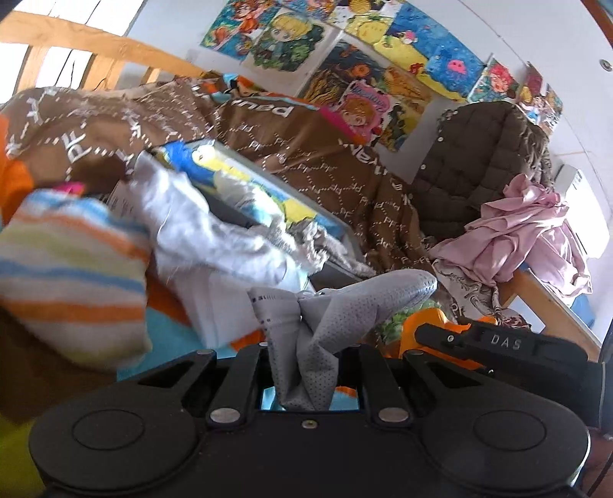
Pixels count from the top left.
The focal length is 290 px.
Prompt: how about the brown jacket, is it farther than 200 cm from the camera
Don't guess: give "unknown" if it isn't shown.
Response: no

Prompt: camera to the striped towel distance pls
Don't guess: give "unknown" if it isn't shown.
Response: 11.9 cm

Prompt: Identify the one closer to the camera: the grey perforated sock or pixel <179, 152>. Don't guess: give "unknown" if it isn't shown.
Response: the grey perforated sock

